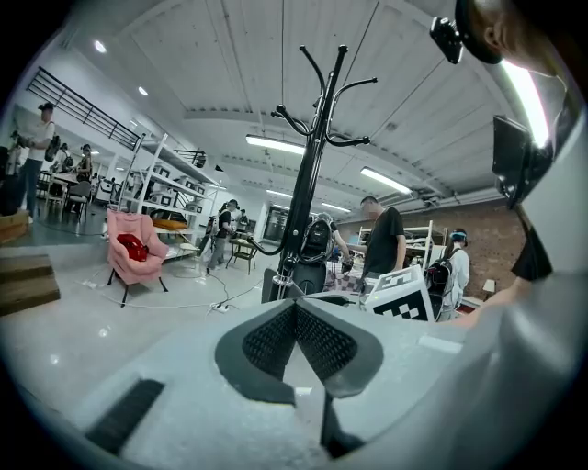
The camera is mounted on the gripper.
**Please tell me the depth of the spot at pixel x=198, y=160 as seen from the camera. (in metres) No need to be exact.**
5.43 m.

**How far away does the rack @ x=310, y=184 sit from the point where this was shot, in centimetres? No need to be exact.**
34 cm.

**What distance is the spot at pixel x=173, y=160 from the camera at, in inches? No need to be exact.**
69 in.

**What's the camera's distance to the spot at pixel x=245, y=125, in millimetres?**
2152 mm.

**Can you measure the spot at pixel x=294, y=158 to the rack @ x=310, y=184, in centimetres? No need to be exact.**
325 cm.

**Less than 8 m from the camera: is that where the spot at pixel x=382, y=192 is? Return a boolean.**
True

